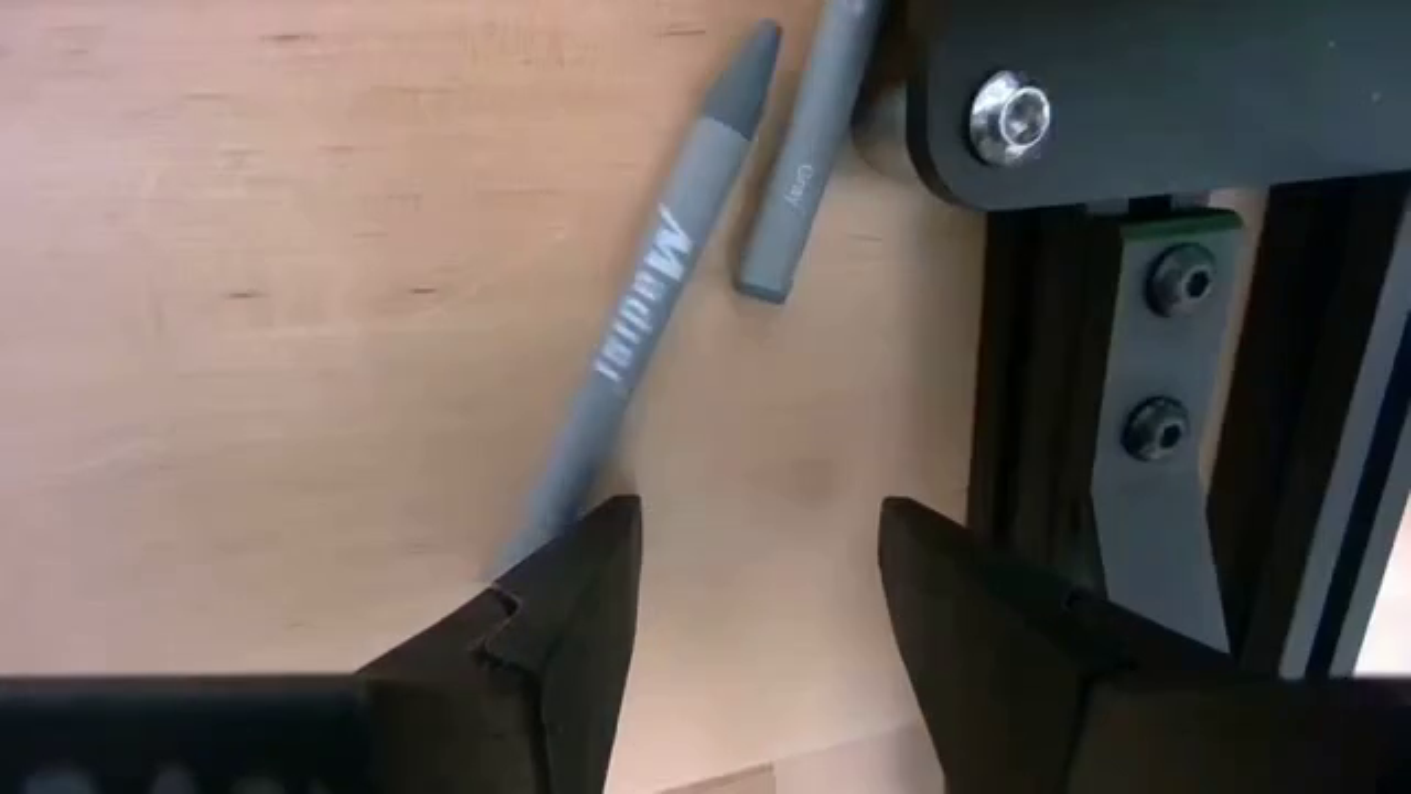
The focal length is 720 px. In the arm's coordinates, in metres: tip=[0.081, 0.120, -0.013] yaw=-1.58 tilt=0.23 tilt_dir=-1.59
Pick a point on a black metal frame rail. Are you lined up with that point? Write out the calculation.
Black metal frame rail: at (1147, 331)
Going straight down, the gripper lands at: (767, 521)
Offset right in the image ≈ 0.043 m
Offset up in the image ≈ 0.032 m
Image right, in the arm's axes = (cos(yaw), sin(yaw)) = (cos(-1.58), sin(-1.58)) = (-0.009, -1.000)
Image up, in the arm's axes = (-sin(yaw), cos(yaw)) = (1.000, -0.009)
Move = offset right · image right + offset up · image up = 0.043 · (-0.009, -1.000) + 0.032 · (1.000, -0.009) = (0.032, -0.043) m
New position = tip + move = (0.081, 0.120) + (0.032, -0.043) = (0.113, 0.077) m
Length of the move = √(0.032² + (-0.043)²) = 0.054 m
Lined up (within 0.02 m)? 0.054 ≥ 0.02, so no
